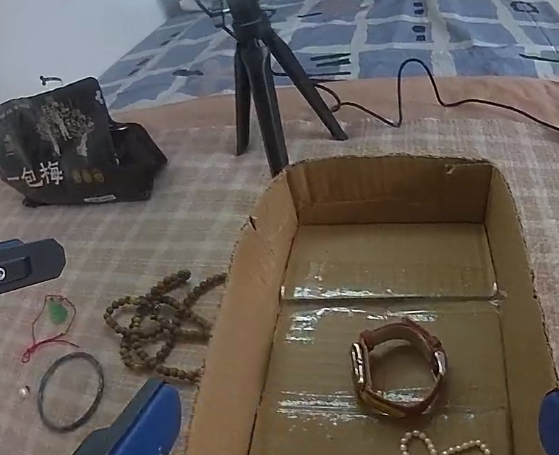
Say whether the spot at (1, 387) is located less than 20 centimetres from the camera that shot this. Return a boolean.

false

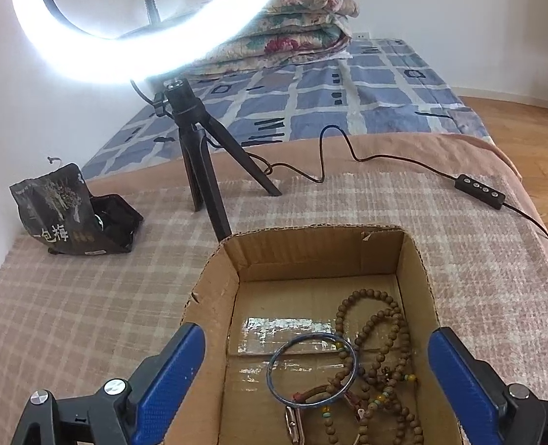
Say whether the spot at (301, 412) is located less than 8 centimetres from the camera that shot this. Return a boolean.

false

